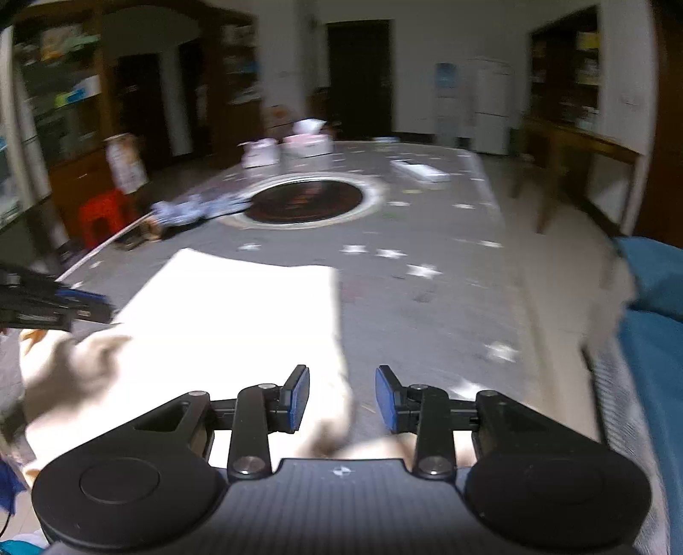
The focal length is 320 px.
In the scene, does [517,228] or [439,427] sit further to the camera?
[517,228]

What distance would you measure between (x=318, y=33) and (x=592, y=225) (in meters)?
4.492

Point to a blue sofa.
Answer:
[653,308]

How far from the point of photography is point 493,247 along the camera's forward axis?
15.46 inches

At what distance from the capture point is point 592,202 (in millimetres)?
2090

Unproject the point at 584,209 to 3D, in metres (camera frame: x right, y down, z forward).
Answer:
(2.276, -0.799, 2.246)

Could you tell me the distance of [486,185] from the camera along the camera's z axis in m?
0.614

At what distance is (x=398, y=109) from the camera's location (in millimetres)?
4169

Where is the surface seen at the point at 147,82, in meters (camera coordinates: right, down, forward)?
(-2.885, -3.181, 3.271)

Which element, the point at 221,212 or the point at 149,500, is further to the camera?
the point at 221,212

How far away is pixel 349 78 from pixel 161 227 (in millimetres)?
4805

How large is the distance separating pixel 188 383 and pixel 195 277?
0.534 feet

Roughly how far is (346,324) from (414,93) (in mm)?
4881

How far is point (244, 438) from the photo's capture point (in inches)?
2.56

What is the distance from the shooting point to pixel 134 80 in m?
3.050

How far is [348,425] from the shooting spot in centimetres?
20.6

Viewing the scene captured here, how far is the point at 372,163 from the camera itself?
0.755 meters

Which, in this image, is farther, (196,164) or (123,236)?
(196,164)
